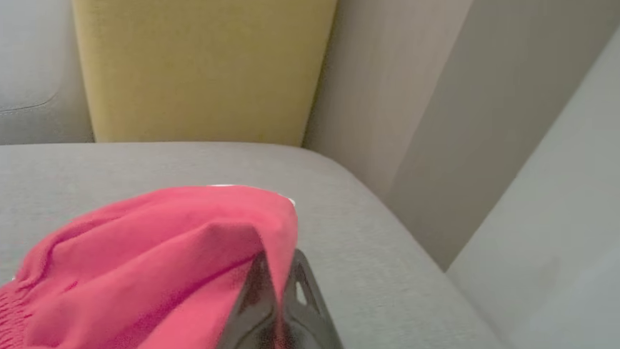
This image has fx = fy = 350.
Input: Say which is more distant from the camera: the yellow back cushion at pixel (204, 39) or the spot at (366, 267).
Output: yellow back cushion at pixel (204, 39)
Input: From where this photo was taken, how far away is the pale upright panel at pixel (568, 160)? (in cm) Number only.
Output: 45.7
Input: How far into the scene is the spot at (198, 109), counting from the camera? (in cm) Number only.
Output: 45.0
